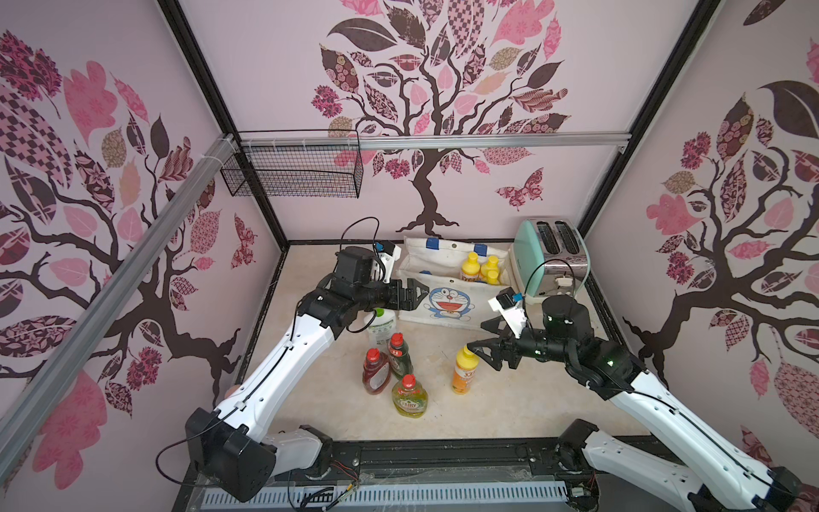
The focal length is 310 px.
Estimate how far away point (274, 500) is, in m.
0.709
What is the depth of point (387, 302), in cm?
65.4
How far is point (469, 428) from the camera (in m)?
0.807
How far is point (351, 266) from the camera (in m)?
0.549
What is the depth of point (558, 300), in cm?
54.4
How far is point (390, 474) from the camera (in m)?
0.738
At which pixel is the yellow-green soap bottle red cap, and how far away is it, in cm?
(410, 397), 72.7 cm
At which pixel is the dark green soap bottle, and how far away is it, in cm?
(399, 359), 78.2 cm
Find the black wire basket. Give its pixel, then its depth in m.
(318, 172), 0.815 m
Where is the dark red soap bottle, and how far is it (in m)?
(377, 371), 0.773 m
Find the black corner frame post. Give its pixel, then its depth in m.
(207, 80), 0.795 m
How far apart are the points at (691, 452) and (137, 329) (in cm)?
97.3
